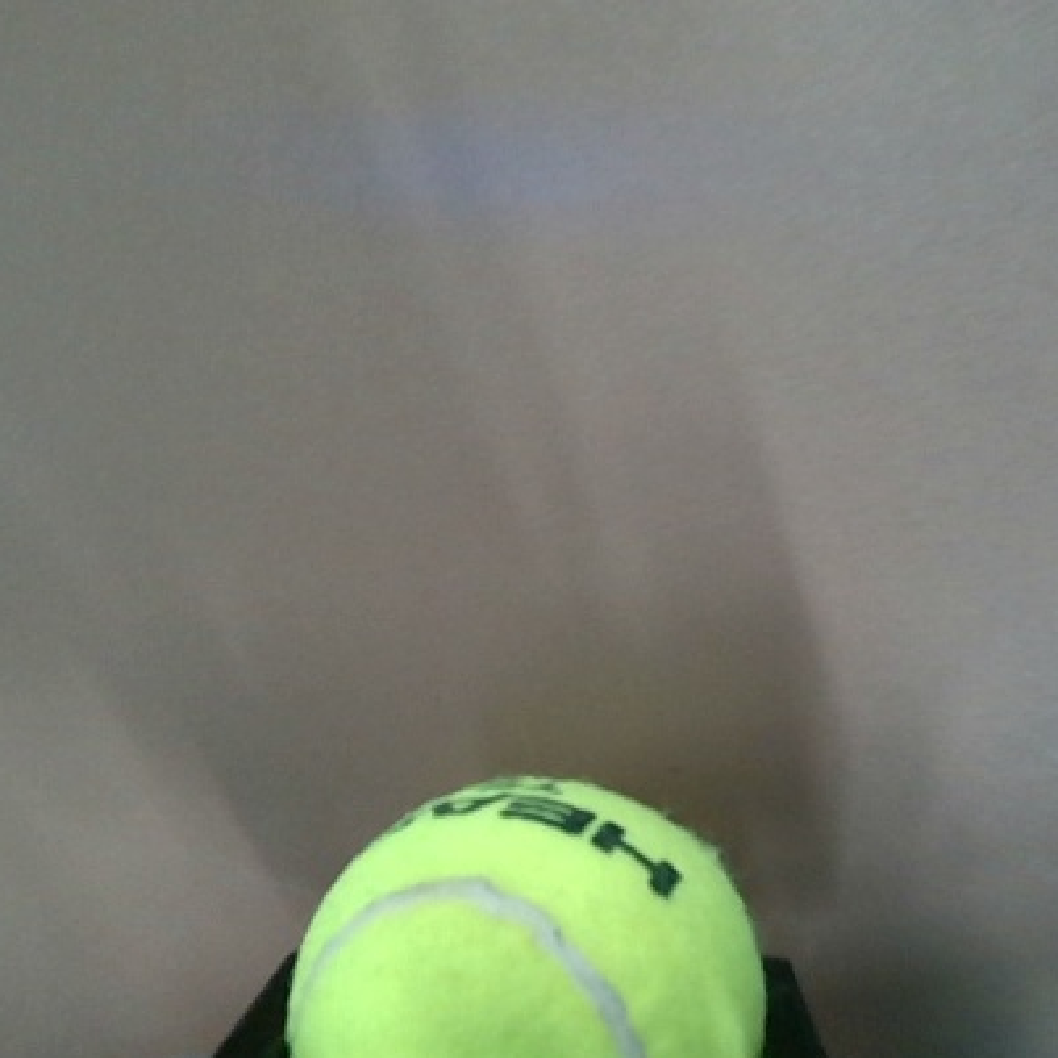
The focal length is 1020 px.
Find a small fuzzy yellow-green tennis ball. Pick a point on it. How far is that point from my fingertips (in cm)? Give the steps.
Where the fingertips would meet: at (544, 1006), depth ~ 16.4 cm
Small fuzzy yellow-green tennis ball: at (527, 993), depth ~ 11.6 cm
Forward = object depth - fingertip depth = 11.6 - 16.4 = -4.8 cm
Right of the fingertips ~ 0.1 cm
Down from the fingertips ~ -1.9 cm
Straight-line distance = sqrt(forward**2 + right**2 + down**2) = sqrt((-4.8)**2 + 0.1**2 + (-1.9)**2) = 5.2 cm
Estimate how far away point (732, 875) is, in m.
0.158
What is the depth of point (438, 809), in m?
0.134
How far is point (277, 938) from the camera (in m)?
0.172
